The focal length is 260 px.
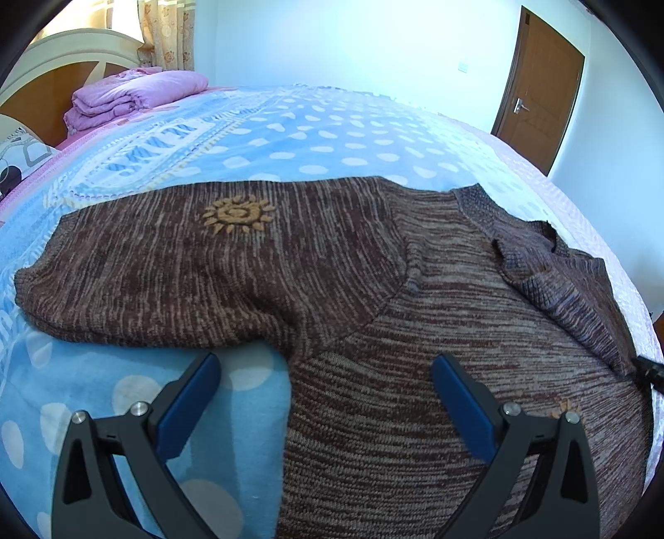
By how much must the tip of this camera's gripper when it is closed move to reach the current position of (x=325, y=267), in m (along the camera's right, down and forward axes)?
(0.001, -0.044, 0.020)

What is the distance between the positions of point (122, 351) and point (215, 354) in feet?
0.175

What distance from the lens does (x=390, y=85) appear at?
1543mm

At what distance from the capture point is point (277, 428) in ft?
0.298

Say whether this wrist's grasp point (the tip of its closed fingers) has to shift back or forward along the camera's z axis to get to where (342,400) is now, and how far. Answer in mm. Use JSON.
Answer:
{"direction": "back", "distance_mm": 33}

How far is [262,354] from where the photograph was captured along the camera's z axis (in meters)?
0.113

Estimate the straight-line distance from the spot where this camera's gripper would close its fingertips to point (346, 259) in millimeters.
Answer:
57

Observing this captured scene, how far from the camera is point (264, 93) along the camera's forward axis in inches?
25.27

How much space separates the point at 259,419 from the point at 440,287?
0.409ft

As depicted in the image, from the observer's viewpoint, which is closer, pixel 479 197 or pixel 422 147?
pixel 479 197

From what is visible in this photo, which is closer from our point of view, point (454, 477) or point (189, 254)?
point (454, 477)

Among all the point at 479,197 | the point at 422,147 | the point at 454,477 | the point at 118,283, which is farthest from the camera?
the point at 422,147

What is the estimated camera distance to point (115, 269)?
0.123 meters

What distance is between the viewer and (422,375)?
4.22 inches

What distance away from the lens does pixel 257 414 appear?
0.307ft

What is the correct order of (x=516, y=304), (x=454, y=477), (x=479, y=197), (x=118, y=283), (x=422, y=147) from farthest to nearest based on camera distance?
(x=422, y=147)
(x=479, y=197)
(x=516, y=304)
(x=118, y=283)
(x=454, y=477)

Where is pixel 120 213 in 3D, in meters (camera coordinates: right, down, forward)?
(-0.174, -0.059, 0.159)

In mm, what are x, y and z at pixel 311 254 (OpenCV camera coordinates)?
(-8, -17, 158)

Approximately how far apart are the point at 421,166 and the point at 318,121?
0.227m

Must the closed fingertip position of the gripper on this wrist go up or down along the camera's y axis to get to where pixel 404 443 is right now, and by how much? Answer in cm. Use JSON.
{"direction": "down", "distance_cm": 3.1}

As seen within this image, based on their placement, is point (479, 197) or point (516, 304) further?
point (479, 197)

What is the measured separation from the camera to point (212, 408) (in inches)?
3.63

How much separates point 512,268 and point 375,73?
213.9 centimetres

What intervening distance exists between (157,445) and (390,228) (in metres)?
0.181

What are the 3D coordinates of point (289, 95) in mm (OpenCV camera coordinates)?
(-105, -568, 612)

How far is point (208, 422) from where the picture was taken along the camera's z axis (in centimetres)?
8.7

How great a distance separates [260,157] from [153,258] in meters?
0.190
